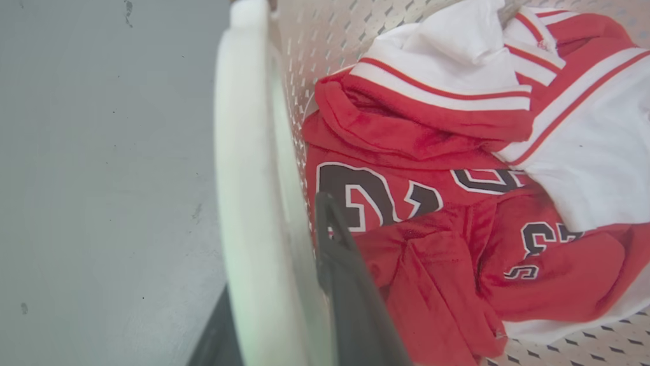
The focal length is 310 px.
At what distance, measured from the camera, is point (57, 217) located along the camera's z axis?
0.747ft

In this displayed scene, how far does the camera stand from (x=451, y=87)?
20.4 centimetres

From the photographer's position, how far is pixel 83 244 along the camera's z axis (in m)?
0.23

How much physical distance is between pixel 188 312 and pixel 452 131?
228 millimetres

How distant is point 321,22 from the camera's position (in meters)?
0.17

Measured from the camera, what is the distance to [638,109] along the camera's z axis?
0.683 ft

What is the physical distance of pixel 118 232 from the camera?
9.10 inches

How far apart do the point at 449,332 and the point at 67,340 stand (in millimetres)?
275

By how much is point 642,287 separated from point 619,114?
0.12 meters

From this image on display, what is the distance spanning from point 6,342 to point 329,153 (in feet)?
0.96

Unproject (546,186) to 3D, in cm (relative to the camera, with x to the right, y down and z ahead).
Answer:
(14.0, 0.2, 20.3)

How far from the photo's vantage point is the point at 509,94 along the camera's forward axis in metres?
0.20

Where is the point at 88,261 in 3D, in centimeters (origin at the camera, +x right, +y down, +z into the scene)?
(-18.2, 6.1, 22.8)

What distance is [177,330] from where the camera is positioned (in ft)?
0.76

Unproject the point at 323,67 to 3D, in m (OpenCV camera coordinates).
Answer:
(-0.002, -0.073, 0.197)

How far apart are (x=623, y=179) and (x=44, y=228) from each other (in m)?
0.41

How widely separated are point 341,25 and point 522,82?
126 millimetres

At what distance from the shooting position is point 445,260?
0.645ft
